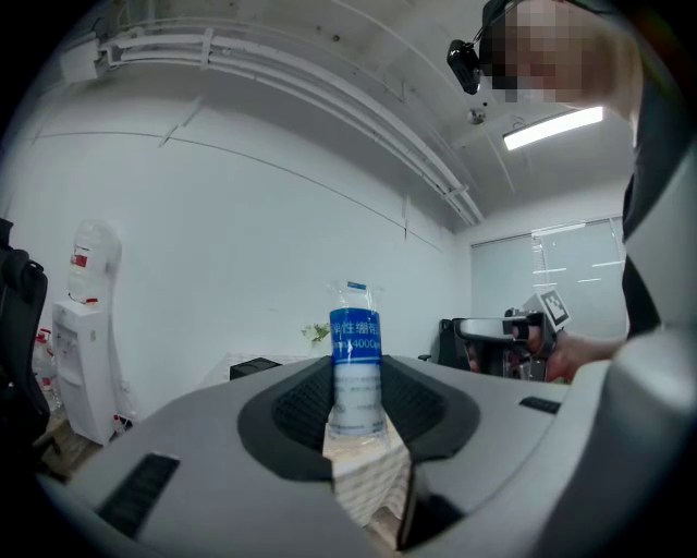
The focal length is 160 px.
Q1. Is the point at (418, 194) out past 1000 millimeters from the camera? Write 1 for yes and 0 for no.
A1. 1

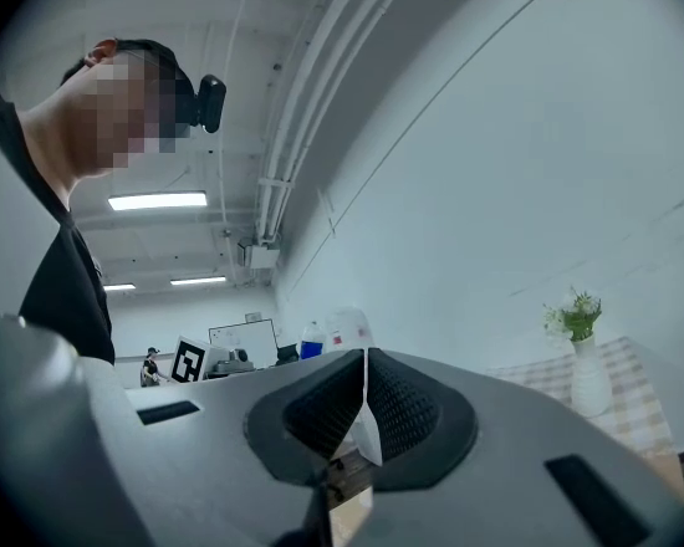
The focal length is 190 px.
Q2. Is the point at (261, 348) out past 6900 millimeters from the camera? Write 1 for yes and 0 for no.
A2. 0

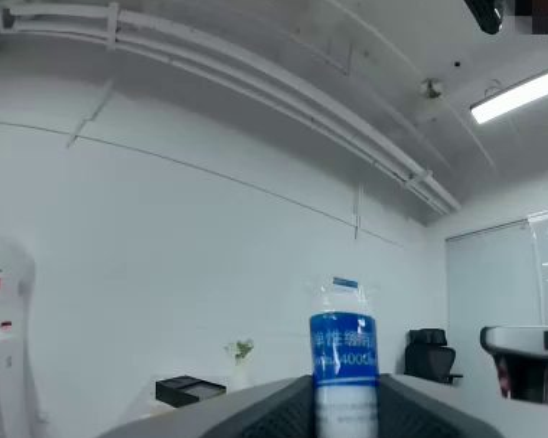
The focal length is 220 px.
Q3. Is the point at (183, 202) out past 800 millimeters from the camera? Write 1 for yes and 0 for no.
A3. 1

